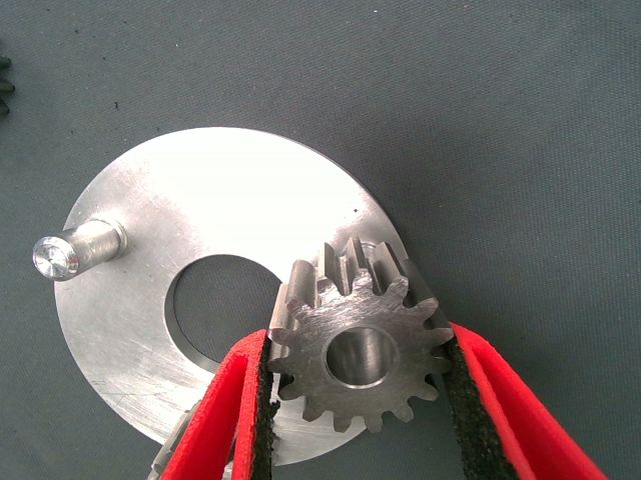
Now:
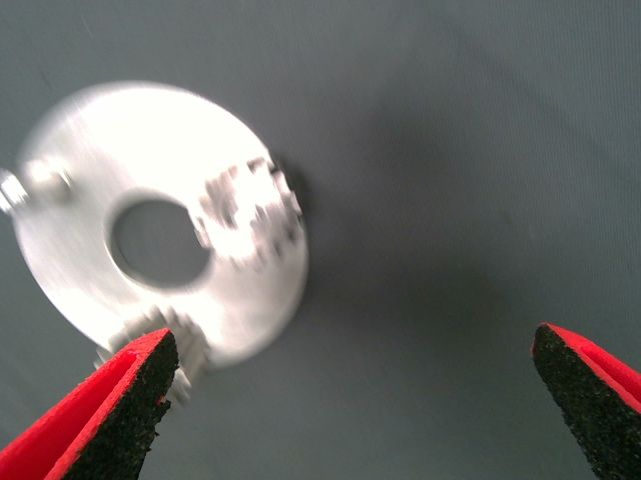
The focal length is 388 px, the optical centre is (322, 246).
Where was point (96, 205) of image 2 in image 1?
[155, 266]
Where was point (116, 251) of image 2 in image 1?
[173, 322]
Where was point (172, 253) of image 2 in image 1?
[246, 327]
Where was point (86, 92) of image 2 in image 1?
[154, 130]
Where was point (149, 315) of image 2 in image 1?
hidden
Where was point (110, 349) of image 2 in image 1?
[160, 447]
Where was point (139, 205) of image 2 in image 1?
[208, 267]
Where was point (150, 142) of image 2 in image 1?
[231, 190]
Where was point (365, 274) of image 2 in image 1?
hidden
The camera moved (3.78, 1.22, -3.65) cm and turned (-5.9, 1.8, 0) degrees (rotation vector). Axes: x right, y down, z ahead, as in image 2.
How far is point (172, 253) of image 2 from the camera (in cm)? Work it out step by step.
Match in image 1: (246, 327)
Lens distortion: small
Corrected for the turn = (246, 327) rotated by (5.9, -1.8, 0) degrees = (235, 286)
Shift in x = 235 - 172 = 63 px
Pixels from centre = 235 - 322 = -87 px
Depth = (focal length * move right - pixels from centre * move ahead) / shift = (388 * 3.78 - (-87) * (-3.65)) / 63 = (1466.64 - 317.55) / 63 = 1149.09 / 63 = 18.2 cm
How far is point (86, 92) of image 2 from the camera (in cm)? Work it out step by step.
Match in image 1: (154, 130)
Lens distortion: small
Corrected for the turn = (154, 130) rotated by (5.9, -1.8, 0) degrees = (133, 83)
Shift in x = 133 - 86 = 47 px
Pixels from centre = 133 - 322 = -189 px
Depth = (focal length * move right - pixels from centre * move ahead) / shift = (388 * 3.78 - (-189) * (-3.65)) / 47 = (1466.64 - 689.85) / 47 = 776.79 / 47 = 16.5 cm
